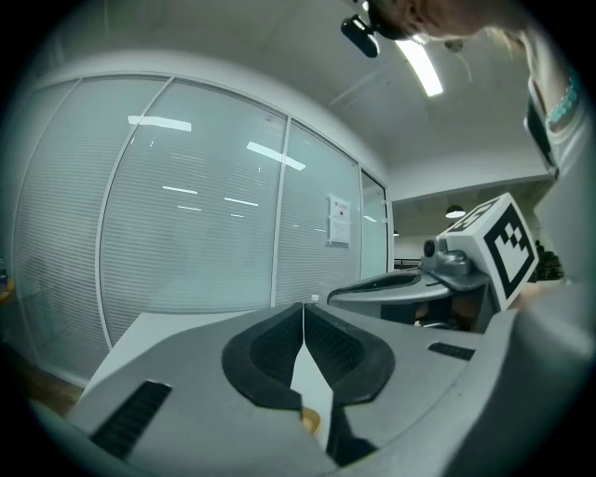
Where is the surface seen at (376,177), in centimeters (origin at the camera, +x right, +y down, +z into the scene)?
(123.1, -96.4, 198.7)

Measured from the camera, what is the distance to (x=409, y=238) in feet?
15.33

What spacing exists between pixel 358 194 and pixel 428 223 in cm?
462.1

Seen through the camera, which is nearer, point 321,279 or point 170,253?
point 170,253

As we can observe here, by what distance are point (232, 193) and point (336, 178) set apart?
1.07 metres

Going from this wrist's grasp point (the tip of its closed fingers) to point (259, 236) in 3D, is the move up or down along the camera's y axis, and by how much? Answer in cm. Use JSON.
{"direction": "up", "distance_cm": 6.3}

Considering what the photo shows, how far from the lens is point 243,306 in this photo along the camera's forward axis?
2.638ft

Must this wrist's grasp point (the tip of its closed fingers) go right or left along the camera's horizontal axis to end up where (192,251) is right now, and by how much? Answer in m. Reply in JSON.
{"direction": "left", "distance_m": 0.601}

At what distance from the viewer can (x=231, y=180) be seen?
810 mm

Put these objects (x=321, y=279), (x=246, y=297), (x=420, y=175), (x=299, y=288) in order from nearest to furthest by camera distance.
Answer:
1. (x=246, y=297)
2. (x=299, y=288)
3. (x=321, y=279)
4. (x=420, y=175)

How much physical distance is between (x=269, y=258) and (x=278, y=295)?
0.913 ft

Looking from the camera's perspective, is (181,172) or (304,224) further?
(304,224)

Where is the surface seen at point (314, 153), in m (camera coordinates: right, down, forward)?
(0.142, -0.824, 1.247)

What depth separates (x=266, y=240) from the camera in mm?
934

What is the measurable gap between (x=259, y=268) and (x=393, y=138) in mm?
3310

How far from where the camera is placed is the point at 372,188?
6.557 feet

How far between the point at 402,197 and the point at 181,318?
3.09 m

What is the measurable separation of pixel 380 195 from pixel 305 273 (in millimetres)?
1978

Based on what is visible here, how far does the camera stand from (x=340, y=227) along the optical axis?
54.08 inches

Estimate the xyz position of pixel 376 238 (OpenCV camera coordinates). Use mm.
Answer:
(1124, 6, 1904)

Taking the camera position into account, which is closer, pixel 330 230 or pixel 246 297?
pixel 246 297

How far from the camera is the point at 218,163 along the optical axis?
0.76 meters

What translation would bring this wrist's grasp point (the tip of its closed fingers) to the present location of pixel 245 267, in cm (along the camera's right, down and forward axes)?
(-34.8, 13.6, 72.7)

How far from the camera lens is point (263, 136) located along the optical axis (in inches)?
37.25

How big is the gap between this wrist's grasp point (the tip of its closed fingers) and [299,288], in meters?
1.00

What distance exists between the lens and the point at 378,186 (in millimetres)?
2139

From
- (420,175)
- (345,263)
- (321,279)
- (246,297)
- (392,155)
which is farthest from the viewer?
(392,155)
